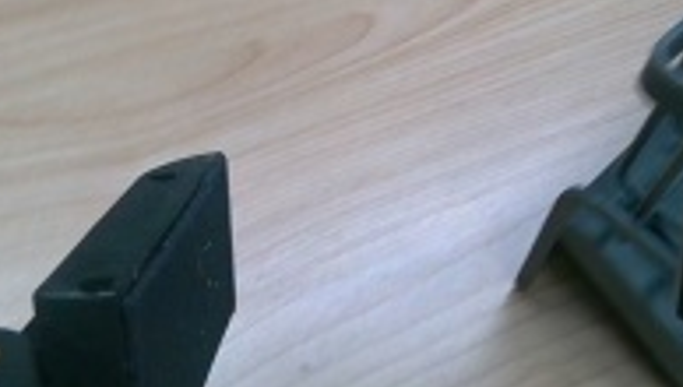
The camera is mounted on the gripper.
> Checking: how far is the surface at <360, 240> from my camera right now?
Measured from the camera, the surface at <360, 240> is 231 mm away.
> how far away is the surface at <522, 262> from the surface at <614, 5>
A straight line from the surface at <614, 5> to the surface at <522, 262> would be 124 mm long.
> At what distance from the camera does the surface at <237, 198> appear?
From the viewpoint of this photo, the surface at <237, 198> is 236 mm away.
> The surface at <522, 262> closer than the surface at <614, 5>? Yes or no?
yes
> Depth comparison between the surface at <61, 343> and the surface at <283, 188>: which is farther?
Comparing the surface at <61, 343> with the surface at <283, 188>, the object at greater depth is the surface at <283, 188>.
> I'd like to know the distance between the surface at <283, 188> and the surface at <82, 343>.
The surface at <283, 188> and the surface at <82, 343> are 172 mm apart.
